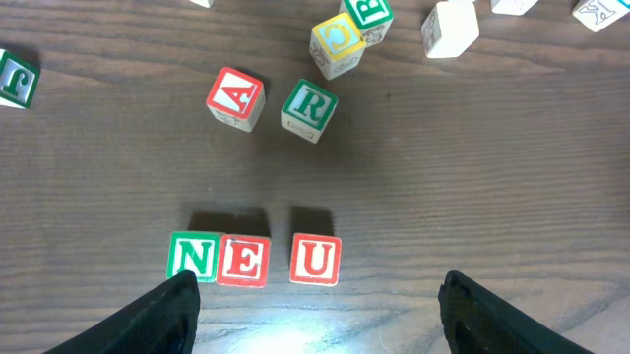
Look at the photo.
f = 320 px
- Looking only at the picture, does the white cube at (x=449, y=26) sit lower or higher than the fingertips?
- higher
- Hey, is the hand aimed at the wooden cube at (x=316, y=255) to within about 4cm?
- no
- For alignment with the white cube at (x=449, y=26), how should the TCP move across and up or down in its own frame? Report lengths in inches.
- right: 3.8in, up: 2.7in
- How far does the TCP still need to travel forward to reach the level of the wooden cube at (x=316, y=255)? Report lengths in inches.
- approximately 3.5in
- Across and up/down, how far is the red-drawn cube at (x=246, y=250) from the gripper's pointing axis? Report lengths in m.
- left: 0.043m, down: 0.056m
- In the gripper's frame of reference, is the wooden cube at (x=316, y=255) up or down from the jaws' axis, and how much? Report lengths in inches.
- down: 2.4in
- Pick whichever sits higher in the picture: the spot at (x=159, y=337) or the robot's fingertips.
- the robot's fingertips
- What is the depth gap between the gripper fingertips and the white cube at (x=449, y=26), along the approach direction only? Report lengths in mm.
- approximately 188mm
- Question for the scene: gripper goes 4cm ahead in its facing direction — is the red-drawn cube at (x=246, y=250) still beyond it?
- yes
